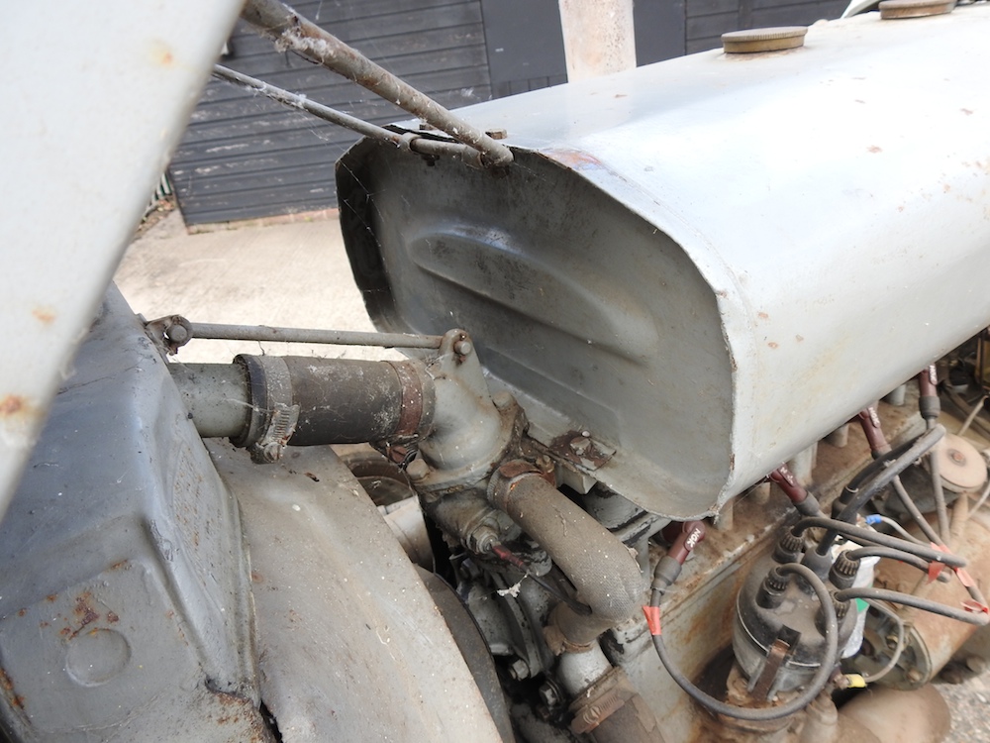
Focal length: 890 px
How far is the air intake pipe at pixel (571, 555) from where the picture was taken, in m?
0.674 m
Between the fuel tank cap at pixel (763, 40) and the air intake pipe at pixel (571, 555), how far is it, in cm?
54.3 cm
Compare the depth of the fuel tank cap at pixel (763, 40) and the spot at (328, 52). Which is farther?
the fuel tank cap at pixel (763, 40)
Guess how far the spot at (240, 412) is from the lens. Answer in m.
0.625 m
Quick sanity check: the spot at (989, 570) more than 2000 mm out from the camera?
no
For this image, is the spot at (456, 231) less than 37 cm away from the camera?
no
